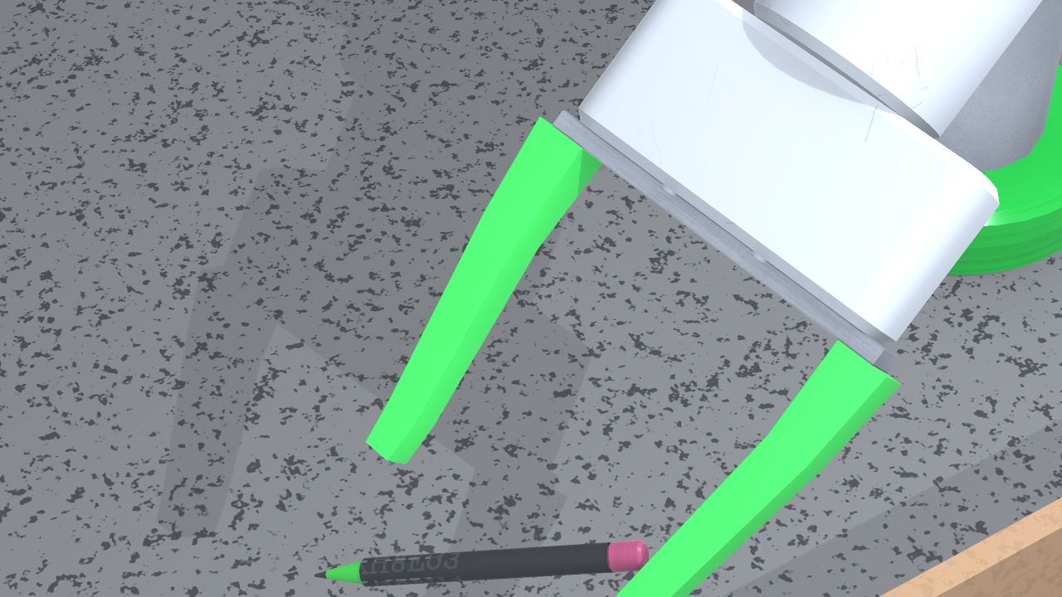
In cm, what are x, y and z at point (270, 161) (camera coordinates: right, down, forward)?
(-11.8, -6.2, 93.3)

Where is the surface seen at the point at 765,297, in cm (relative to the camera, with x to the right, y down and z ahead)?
(9.8, -0.1, 86.7)

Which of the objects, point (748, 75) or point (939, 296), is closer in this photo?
point (748, 75)

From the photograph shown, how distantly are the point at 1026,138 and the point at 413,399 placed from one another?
1.194 ft

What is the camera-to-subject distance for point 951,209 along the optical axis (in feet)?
1.841

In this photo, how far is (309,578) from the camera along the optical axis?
75.7 cm

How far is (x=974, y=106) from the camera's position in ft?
2.779

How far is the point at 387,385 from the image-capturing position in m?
0.829

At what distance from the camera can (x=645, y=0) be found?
40.37 inches

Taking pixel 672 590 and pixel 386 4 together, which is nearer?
pixel 672 590

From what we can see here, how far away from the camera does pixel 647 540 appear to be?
77.0 centimetres

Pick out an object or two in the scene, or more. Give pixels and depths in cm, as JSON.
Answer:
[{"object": "pen", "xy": [494, 564], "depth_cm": 60.6}]

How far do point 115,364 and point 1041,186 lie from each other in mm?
391

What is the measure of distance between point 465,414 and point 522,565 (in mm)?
218

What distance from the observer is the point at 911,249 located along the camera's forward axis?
1.845 ft

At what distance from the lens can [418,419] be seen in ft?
2.035

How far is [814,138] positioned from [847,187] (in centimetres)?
1.7

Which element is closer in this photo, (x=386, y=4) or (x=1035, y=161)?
(x=1035, y=161)
